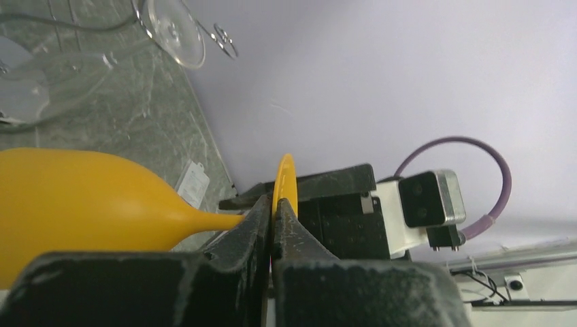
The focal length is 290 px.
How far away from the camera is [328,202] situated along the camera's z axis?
0.249 meters

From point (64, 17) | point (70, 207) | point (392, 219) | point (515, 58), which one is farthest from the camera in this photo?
point (515, 58)

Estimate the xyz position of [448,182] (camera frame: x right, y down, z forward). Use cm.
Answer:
(12.0, 1.3, 21.9)

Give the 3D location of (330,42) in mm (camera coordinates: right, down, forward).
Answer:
(104, -299, 715)

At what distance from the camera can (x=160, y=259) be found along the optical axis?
3.4 centimetres

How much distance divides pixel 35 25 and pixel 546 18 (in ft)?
3.083

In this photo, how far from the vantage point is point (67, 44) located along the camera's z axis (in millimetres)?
517

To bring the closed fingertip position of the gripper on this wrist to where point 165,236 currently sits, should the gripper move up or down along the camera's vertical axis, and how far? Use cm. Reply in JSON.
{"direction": "down", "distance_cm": 2.0}

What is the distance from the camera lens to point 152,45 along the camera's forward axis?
2.353ft

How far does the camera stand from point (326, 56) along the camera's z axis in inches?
28.59

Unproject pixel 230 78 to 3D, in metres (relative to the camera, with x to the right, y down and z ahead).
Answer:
(-0.160, -0.244, 0.821)

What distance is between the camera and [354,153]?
0.767 meters

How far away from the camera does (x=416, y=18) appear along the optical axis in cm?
64.6

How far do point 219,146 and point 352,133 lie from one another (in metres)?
0.394

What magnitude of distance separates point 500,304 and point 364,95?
0.626m

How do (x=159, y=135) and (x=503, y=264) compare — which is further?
(x=503, y=264)

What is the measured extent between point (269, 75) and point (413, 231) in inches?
25.02

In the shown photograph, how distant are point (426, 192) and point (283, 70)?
617mm

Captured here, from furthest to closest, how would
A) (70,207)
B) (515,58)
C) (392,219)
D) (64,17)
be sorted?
(515,58) → (64,17) → (392,219) → (70,207)

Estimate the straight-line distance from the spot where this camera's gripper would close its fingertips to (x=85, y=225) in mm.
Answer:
90

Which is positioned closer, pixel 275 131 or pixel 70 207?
pixel 70 207

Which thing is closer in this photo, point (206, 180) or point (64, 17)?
point (64, 17)

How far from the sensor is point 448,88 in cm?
66.2

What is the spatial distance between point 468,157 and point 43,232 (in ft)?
2.530

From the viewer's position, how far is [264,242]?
0.303 ft

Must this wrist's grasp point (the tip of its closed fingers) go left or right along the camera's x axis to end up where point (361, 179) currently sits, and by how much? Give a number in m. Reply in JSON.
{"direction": "right", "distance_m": 0.064}

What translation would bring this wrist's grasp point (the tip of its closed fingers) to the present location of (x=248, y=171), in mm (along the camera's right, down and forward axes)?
(-110, 0, 731)
